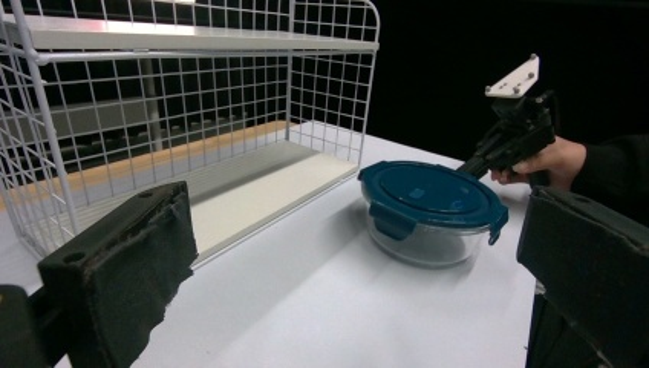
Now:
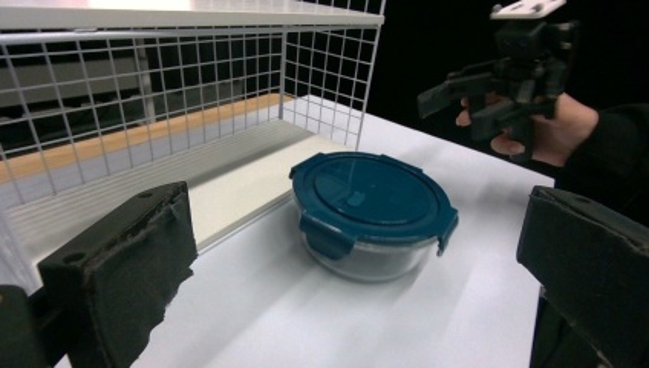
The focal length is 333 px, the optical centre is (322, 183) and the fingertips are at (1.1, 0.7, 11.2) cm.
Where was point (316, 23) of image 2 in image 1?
[318, 48]
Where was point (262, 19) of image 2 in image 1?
[270, 44]
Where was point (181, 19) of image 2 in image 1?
[200, 43]
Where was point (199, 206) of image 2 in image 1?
[211, 215]
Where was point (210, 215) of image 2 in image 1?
[224, 221]
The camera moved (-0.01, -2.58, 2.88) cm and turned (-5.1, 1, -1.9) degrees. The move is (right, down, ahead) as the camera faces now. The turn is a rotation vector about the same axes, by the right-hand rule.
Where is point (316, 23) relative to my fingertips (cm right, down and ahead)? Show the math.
Same point in image 1: (318, 48)
Lens distortion: small, but the parallax is too slight for a reliable depth
Depth by eye ≈ 30.2 cm
Right of the camera = (x − centre x) × depth / focal length = (316 − 322) × 30.2 / 333 = -0.5 cm
Down from the camera = (y − centre y) × depth / focal length = (23 − 183) × 30.2 / 333 = -14.5 cm
Offset = (right, down, depth) − fingertips = (-0.5, -14.5, 30.2) − (1.1, 0.7, 11.2) = (-1.6, -15.2, 19.0) cm
Between the fingers? no
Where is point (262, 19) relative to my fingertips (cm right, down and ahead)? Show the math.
Same point in image 1: (270, 44)
Lens distortion: small
Corrected for the turn = (270, 44) rotated by (5.1, -1, 1.9) degrees = (267, 5)
Shift in y = 5 − 19 = -14 px
Pixels from centre = 5 − 183 = -178 px
Depth = (focal length × move down − pixels from centre × move ahead) / shift = (333 × (-2.58) − (-178) × 2.88) / (-14) = (-859.14 − (-512.64)) / (-14) = -346.5 / (-14) = 24.8 cm
Right of the camera = (x − centre x) × depth / focal length = (262 − 322) × 24.8 / 333 = -4.5 cm
Down from the camera = (y − centre y) × depth / focal length = (19 − 183) × 24.8 / 333 = -12.2 cm
Offset = (right, down, depth) − fingertips = (-4.5, -12.2, 24.8) − (1.1, 0.7, 11.2) = (-5.6, -12.9, 13.6) cm
Between the fingers? no
